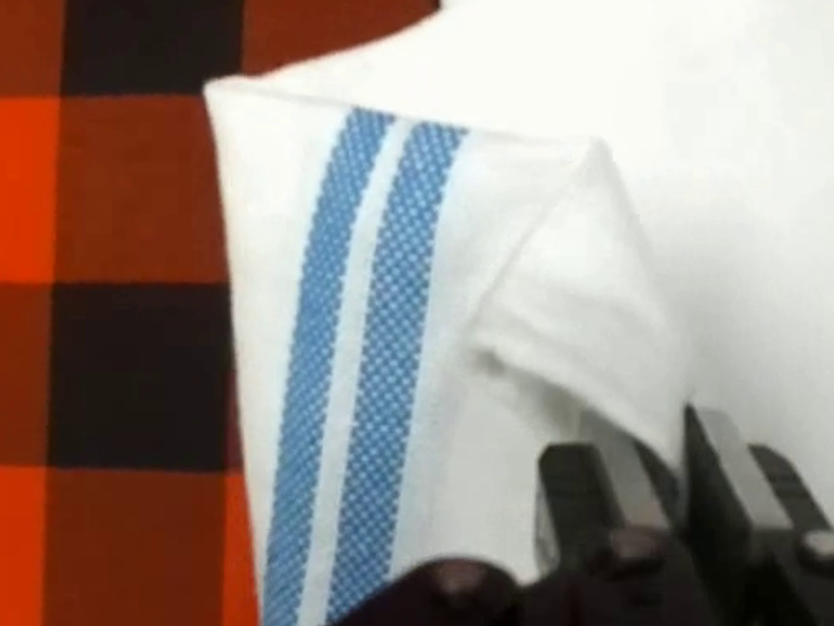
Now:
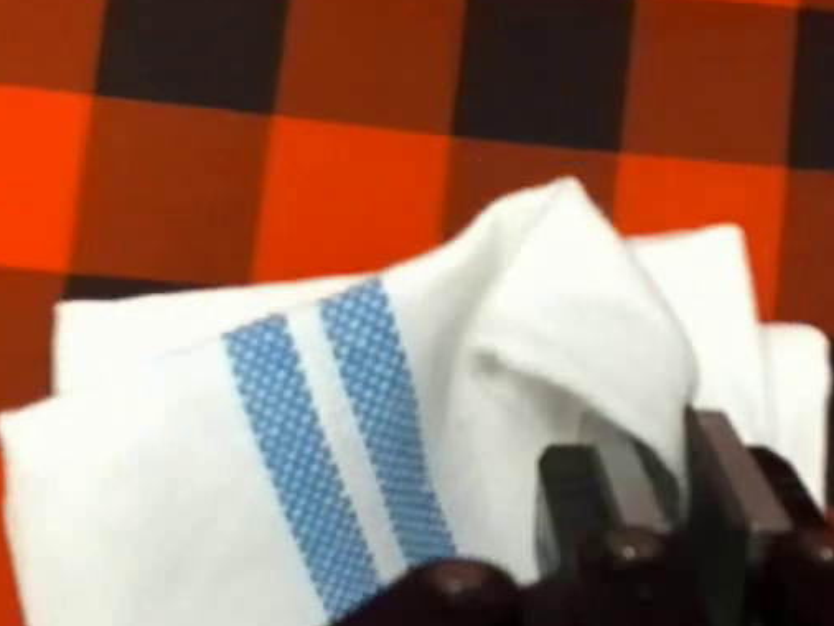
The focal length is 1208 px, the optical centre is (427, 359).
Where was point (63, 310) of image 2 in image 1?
out of view
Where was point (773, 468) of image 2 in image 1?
on the gripper
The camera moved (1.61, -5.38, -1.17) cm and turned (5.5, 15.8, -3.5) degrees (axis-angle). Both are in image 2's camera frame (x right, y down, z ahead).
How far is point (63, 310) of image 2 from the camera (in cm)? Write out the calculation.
Same point in image 1: out of view, so can't triangulate
Estimated depth ≈ 24.3 cm
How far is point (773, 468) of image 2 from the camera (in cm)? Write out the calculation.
Same point in image 1: it moves with the camera, so can't triangulate
Estimated depth ≈ 15.6 cm
